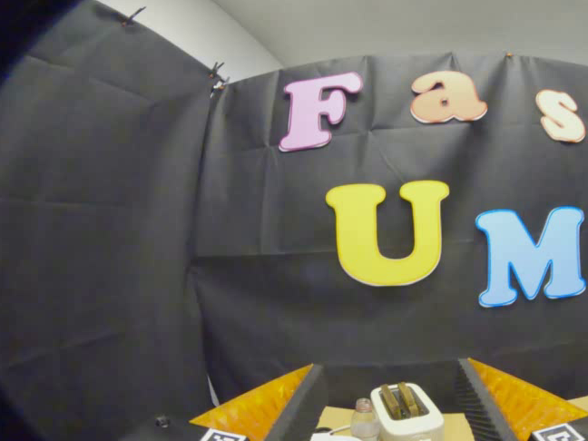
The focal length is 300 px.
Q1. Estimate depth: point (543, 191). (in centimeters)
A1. 63.0 centimeters

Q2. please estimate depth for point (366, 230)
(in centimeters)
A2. 83.9 centimeters

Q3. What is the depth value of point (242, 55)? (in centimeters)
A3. 258.8 centimeters

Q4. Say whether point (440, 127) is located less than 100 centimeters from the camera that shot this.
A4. Yep

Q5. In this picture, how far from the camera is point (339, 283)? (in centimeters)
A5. 85.3 centimeters

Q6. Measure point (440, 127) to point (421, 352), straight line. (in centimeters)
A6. 82.4 centimeters

